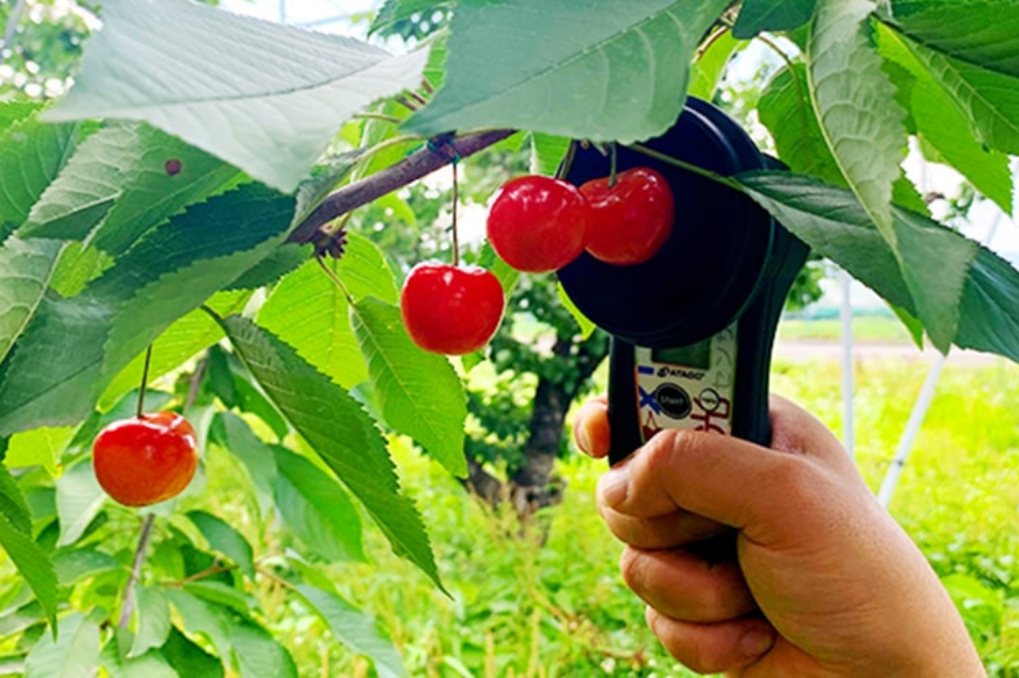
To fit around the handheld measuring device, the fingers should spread 66 millimetres.
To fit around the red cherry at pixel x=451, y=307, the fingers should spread 26 millimetres.
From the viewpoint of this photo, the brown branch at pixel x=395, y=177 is 309 millimetres away.
